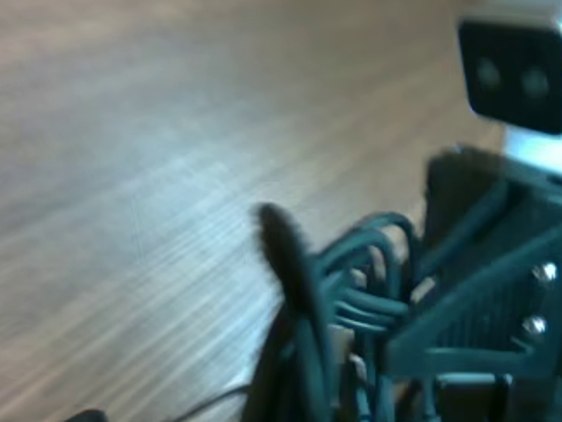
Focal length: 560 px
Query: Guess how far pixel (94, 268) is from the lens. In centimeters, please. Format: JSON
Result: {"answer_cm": 32.8}
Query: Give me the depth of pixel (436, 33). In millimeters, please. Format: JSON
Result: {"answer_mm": 654}
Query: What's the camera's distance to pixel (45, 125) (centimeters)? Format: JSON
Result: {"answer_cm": 33.2}
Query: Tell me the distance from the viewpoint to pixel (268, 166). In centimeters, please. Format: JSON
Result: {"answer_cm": 43.2}
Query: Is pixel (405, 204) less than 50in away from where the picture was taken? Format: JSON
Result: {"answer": true}
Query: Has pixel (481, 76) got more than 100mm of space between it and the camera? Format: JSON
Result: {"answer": true}
